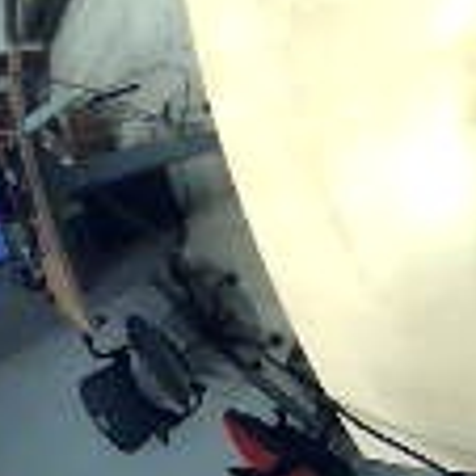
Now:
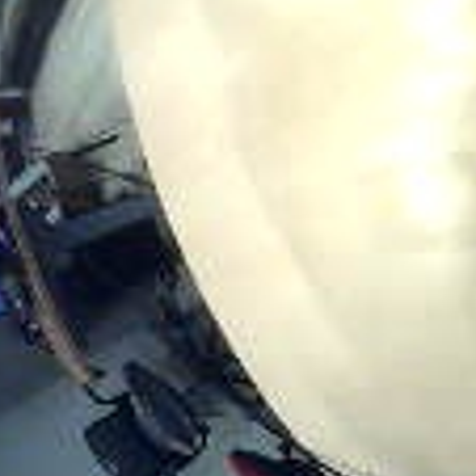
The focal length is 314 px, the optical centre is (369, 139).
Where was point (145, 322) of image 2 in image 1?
[148, 277]
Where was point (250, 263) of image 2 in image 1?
[311, 151]
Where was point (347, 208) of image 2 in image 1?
[441, 73]
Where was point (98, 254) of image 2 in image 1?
[111, 200]
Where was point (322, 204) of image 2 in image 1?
[412, 70]
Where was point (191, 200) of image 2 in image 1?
[249, 85]
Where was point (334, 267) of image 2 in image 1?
[416, 145]
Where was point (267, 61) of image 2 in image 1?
out of view
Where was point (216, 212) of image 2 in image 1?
[279, 95]
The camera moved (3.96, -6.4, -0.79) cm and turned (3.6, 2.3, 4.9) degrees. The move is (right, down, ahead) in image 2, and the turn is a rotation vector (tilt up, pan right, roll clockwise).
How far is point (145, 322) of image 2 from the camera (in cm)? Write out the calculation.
Same point in image 1: (148, 277)
Lens distortion: too large to triangulate
Depth by eye ≈ 156.2 cm
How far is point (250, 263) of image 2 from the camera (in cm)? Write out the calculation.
Same point in image 1: (311, 151)
Lens distortion: too large to triangulate
Depth by eye ≈ 20.5 cm
